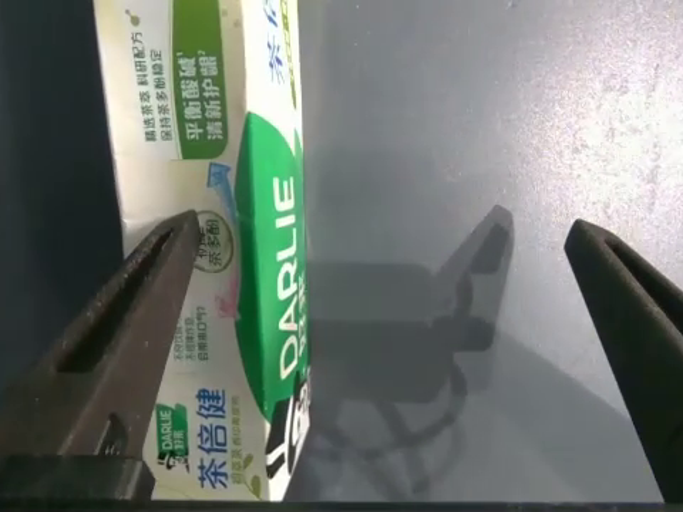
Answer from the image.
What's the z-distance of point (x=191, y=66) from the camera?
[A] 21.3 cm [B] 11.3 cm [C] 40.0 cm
B
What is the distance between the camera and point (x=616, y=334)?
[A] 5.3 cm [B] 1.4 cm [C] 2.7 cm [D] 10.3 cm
D
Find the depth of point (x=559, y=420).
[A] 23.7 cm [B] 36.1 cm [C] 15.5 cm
C
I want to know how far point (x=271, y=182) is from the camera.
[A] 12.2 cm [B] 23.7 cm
A
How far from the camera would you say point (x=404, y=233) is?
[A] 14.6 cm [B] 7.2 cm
A
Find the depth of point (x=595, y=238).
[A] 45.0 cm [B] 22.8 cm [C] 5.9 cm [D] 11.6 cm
D
